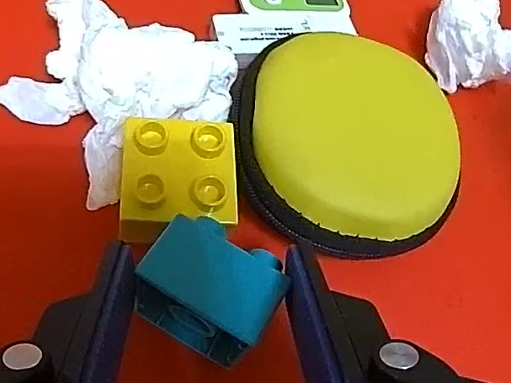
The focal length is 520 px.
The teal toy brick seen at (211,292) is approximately 3.1 centimetres in width.
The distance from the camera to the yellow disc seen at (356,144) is 14.5 centimetres.
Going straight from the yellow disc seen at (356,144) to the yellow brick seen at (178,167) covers 5.1 centimetres.
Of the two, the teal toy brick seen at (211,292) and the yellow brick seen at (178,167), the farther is the yellow brick.
